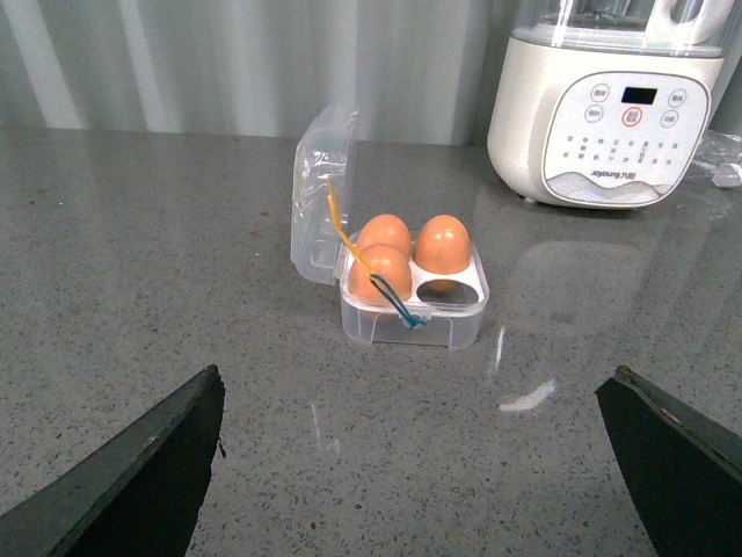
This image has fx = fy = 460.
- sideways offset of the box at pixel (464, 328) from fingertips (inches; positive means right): +2
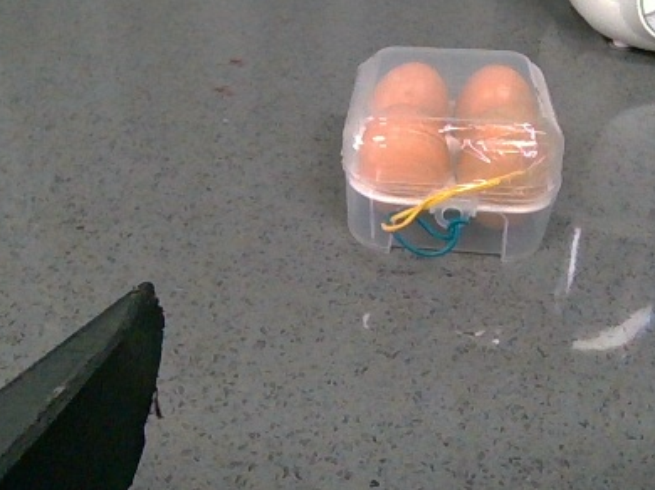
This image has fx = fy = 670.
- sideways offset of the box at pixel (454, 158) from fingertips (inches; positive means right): +1
